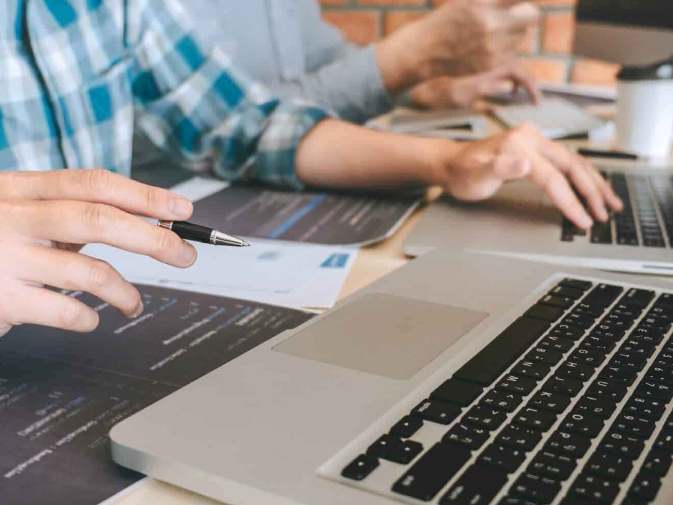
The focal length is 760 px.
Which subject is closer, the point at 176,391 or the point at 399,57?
the point at 176,391

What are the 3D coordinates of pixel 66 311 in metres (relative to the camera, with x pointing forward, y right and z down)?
(0.46, -0.16, 0.04)

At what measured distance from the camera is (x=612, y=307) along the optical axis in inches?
21.5

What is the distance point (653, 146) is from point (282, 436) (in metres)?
0.93

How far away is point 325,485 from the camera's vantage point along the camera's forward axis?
0.33 metres

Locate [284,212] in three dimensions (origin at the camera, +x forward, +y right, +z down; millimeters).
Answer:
(847, -57, -44)

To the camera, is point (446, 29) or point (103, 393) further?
point (446, 29)

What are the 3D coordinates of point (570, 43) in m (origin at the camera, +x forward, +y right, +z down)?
(2.07, 0.63, -0.56)

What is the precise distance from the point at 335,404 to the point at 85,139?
602mm

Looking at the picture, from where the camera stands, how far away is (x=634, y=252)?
687 mm

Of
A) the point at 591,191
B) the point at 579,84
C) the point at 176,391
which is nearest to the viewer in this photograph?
the point at 176,391

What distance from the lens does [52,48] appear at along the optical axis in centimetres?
83

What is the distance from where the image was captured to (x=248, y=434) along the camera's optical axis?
38 cm

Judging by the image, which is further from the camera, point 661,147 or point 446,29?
point 446,29

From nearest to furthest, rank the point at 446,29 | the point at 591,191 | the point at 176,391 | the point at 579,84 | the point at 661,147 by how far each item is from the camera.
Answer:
the point at 176,391
the point at 591,191
the point at 661,147
the point at 446,29
the point at 579,84

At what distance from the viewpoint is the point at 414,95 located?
4.82 ft

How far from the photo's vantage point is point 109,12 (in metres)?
0.91

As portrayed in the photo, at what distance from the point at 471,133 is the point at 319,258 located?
0.61 meters

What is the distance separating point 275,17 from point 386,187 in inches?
30.2

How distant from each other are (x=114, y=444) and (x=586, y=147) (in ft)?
3.15

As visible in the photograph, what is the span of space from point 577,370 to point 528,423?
8cm

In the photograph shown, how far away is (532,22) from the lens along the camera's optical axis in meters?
1.34

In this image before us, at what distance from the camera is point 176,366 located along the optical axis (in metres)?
0.49
